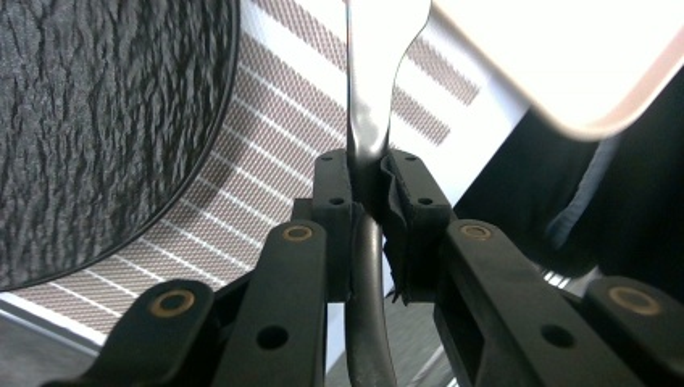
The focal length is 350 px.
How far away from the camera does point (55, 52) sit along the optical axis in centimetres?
13.2

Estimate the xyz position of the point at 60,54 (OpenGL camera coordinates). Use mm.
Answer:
(-108, 54, -133)

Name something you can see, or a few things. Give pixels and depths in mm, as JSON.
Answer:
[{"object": "slim metal utensil", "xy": [371, 97], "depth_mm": 95}]

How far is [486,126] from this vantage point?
0.176 m

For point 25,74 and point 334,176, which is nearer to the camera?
point 334,176

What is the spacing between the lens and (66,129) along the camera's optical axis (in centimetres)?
13.8

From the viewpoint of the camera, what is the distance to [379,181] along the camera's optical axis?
0.324 feet

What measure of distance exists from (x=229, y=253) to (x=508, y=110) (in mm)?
156

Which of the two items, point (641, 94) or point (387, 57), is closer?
point (387, 57)

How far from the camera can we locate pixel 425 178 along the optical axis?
0.090 metres

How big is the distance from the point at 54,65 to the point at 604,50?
24.5cm

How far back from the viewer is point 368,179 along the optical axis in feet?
0.323

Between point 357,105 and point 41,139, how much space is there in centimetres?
13.0

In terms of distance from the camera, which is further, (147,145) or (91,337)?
(91,337)

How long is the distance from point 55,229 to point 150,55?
0.261 ft

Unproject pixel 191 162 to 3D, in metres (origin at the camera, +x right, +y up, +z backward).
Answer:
(-0.060, 0.013, -0.140)

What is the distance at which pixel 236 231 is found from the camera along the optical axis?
167 millimetres

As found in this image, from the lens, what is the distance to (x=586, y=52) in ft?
0.563
